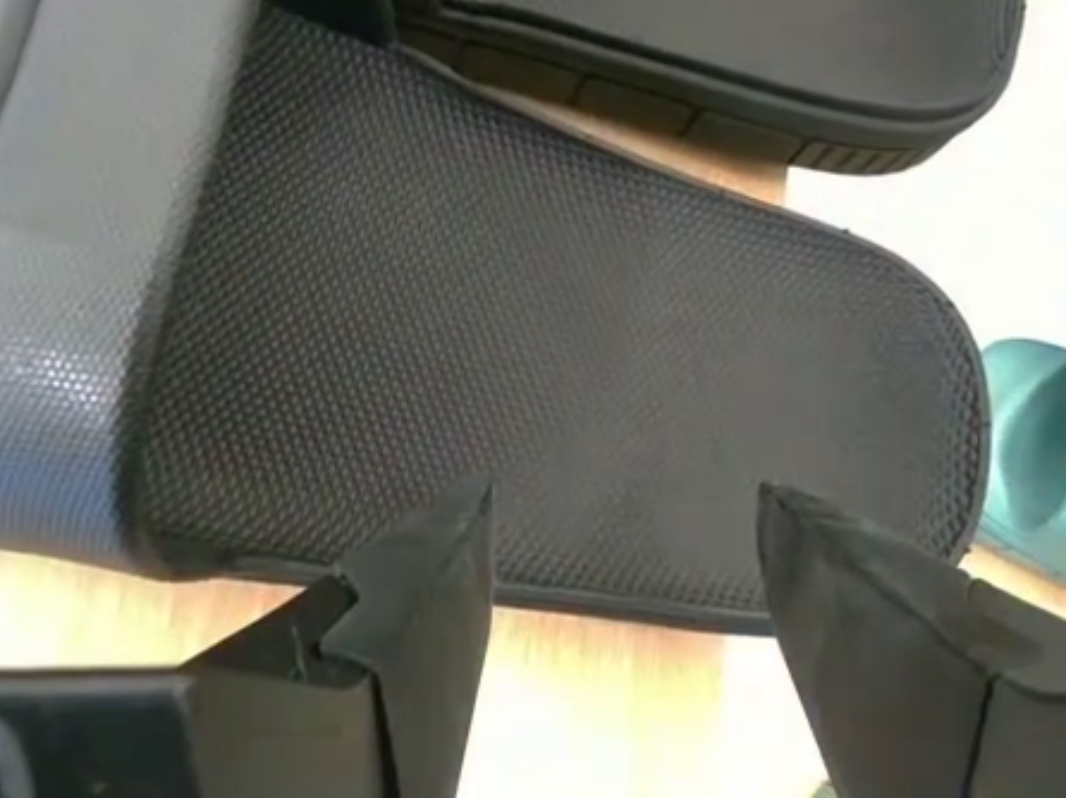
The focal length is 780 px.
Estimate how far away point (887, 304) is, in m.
0.14
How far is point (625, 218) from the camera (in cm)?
13.1
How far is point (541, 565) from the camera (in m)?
0.12
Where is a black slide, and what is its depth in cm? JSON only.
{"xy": [809, 53], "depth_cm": 14.4}
